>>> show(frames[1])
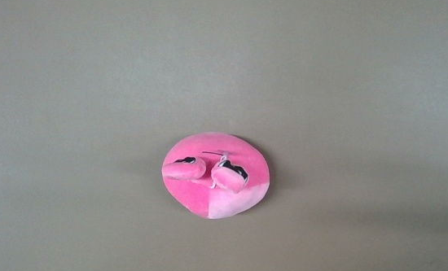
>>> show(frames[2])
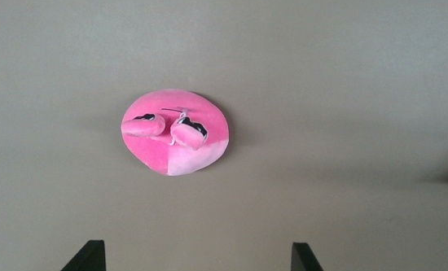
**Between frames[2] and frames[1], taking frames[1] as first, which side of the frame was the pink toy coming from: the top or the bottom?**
the bottom

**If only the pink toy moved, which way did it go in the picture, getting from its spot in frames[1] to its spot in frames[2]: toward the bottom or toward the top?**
toward the top

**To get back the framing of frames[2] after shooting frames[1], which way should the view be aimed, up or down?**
down

